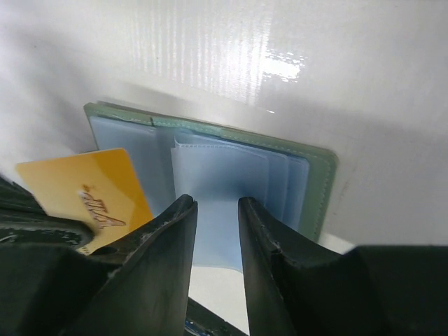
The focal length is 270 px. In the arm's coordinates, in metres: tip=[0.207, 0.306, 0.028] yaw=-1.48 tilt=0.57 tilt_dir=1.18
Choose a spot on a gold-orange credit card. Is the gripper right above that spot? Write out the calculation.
Gold-orange credit card: at (92, 188)
Spot straight below the gripper: (224, 197)
Offset right in the image ≈ -0.048 m
Offset up in the image ≈ 0.018 m
Image right, in the arm's axes = (cos(yaw), sin(yaw)) = (cos(-1.48), sin(-1.48)) = (0.091, -0.996)
Image up, in the arm's axes = (-sin(yaw), cos(yaw)) = (0.996, 0.091)
Move = offset right × image right + offset up × image up = -0.048 × (0.091, -0.996) + 0.018 × (0.996, 0.091) = (0.014, 0.049) m
Goal = tip + move = (0.207, 0.306) + (0.014, 0.049) = (0.221, 0.355) m
Length of the move = √(0.014² + 0.049²) = 0.051 m
Lined up (within 0.02 m)? 0.051 ≥ 0.02, so no
